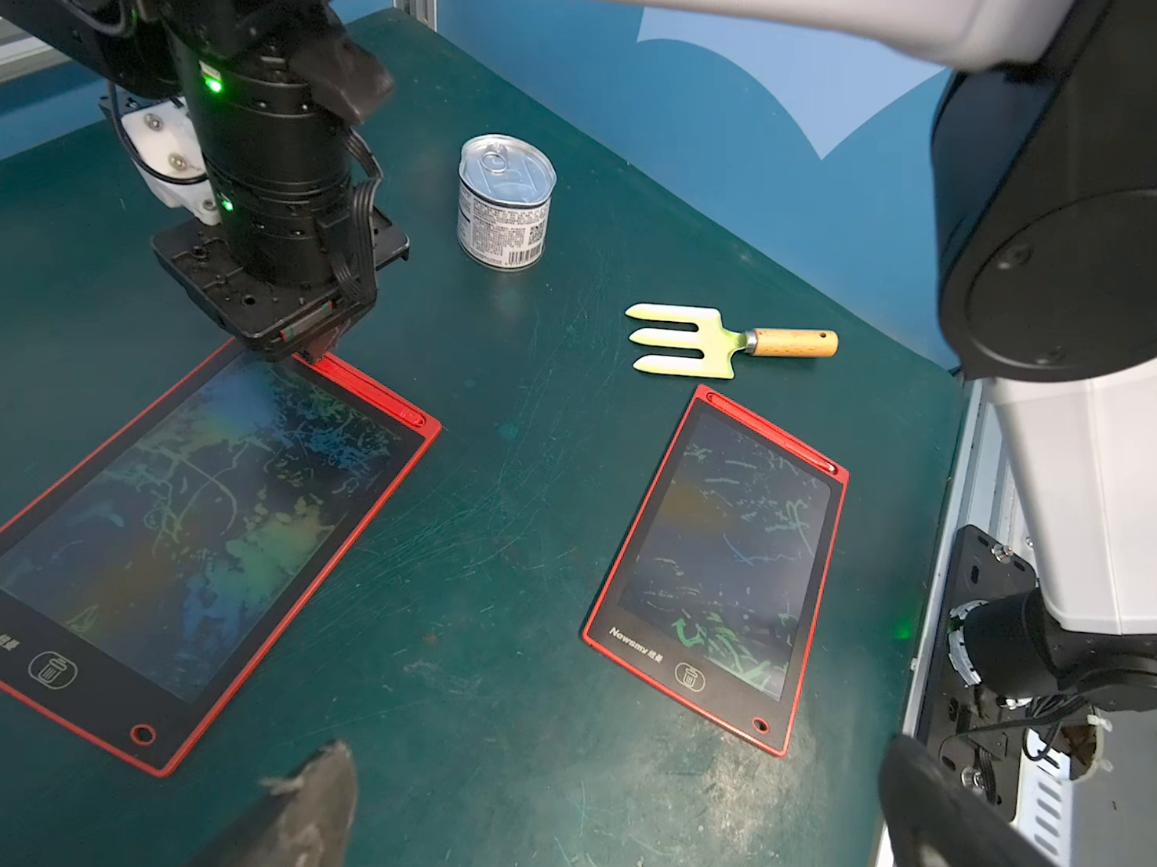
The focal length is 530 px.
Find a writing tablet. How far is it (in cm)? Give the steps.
Location: (184, 533)
Edges: (87, 457), (294, 619)
Size in the image = √((294 − 87)² + (619 − 457)²) = 263 px
Actual size ≈ 14.4 cm
Distance = focal length × actual size ÷ size in the image = 530 × 14.4 ÷ 263 = 29.0 cm
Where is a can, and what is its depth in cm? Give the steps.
Location: (505, 202)
Edges: (459, 196), (549, 209)
Size in the image = √((549 − 459)² + (209 − 196)²) = 91 px
Actual size ≈ 6.8 cm
Distance = focal length × actual size ÷ size in the image = 530 × 6.8 ÷ 91 = 39.6 cm
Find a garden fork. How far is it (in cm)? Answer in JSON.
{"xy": [688, 341], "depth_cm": 44.7}
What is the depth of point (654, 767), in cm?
30.0
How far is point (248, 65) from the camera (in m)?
0.174
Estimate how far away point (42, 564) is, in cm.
26.4
